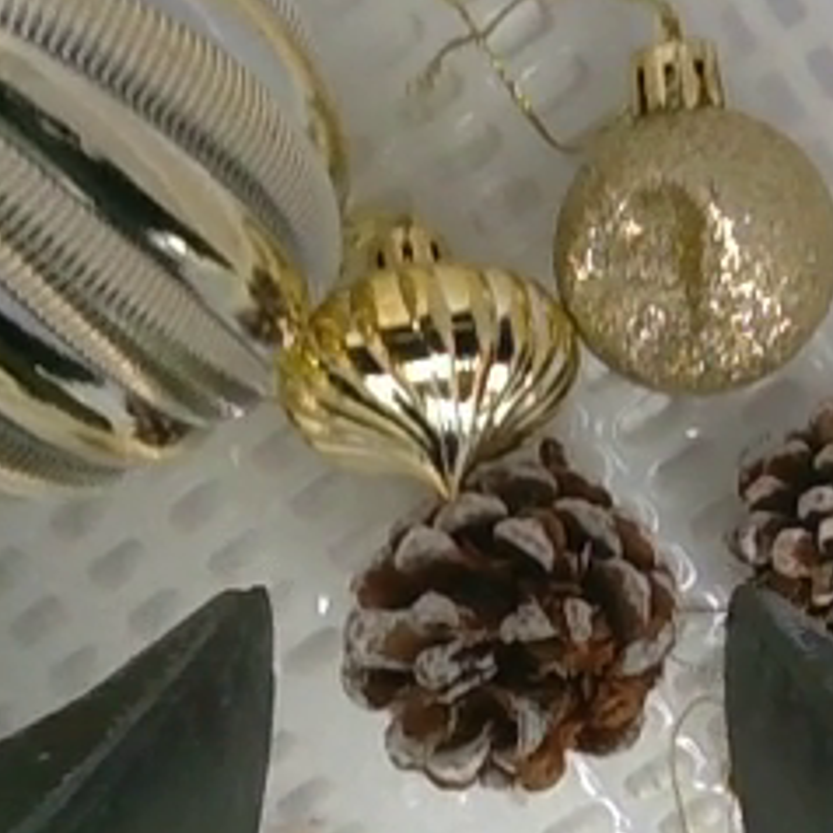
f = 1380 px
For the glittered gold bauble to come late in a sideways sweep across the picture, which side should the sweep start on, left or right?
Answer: Left.
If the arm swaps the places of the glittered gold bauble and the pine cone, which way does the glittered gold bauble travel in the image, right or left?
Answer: Left.
